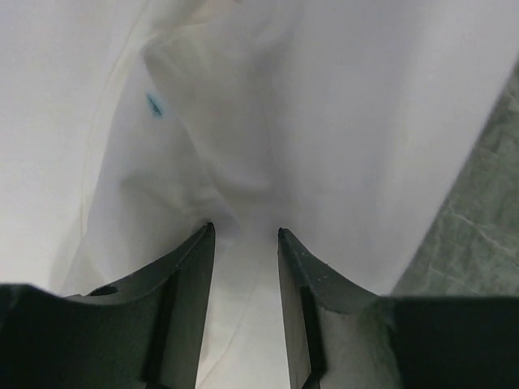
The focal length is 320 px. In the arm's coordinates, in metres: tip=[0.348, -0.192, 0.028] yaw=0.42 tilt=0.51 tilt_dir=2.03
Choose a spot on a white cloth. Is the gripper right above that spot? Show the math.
White cloth: pixel (325, 119)
Where the gripper would land: (246, 227)
Error right in the picture ≈ 0.036 m
Error up in the picture ≈ 0.051 m
Picture right, in the arm's axes = (cos(yaw), sin(yaw)) = (cos(0.42), sin(0.42)) = (0.913, 0.408)
Picture up, in the arm's axes = (-sin(yaw), cos(yaw)) = (-0.408, 0.913)
Move = error right * picture right + error up * picture up = 0.036 * (0.913, 0.408) + 0.051 * (-0.408, 0.913) = (0.012, 0.061) m
Target = tip + move = (0.348, -0.192) + (0.012, 0.061) = (0.360, -0.131) m
Distance to move = sqrt(0.012^2 + 0.061^2) = 0.062 m
Lined up (within 0.02 m)? 0.062 >= 0.02, so no
